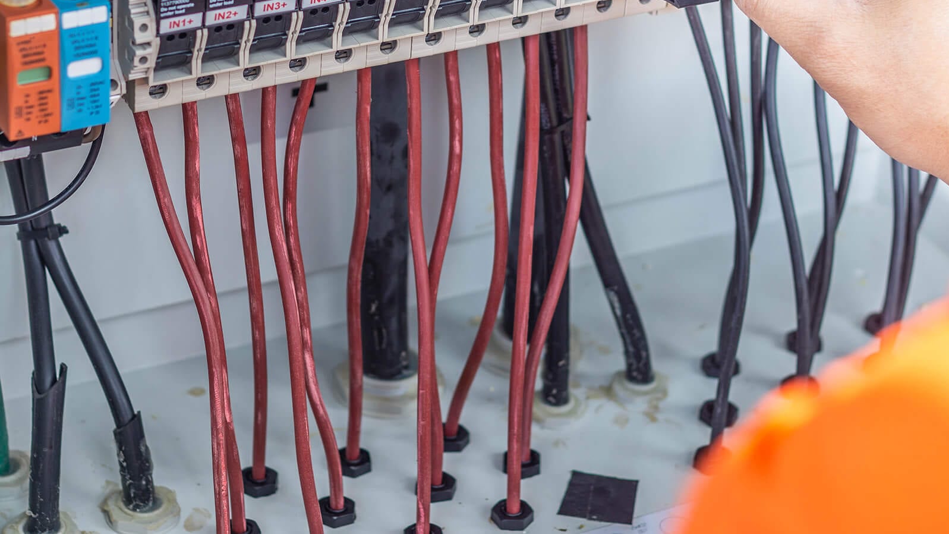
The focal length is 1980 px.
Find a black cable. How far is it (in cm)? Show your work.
Location: (738, 223)
Opposite edges: (691, 6), (720, 434)
Apparent size = sqrt((720 - 691)**2 + (434 - 6)**2) = 429 px
Real size ~ 18.5 cm
Depth = focal length * real size / apparent size = 1980 * 18.5 / 429 = 85.4 cm
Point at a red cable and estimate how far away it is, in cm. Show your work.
Location: (522, 273)
Opposite edges: (511, 512), (532, 34)
Apparent size = sqrt((532 - 511)**2 + (512 - 34)**2) = 478 px
Real size ~ 19.5 cm
Depth = focal length * real size / apparent size = 1980 * 19.5 / 478 = 80.8 cm
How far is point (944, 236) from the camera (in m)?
1.027
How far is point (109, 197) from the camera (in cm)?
82.5
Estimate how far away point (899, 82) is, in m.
0.596
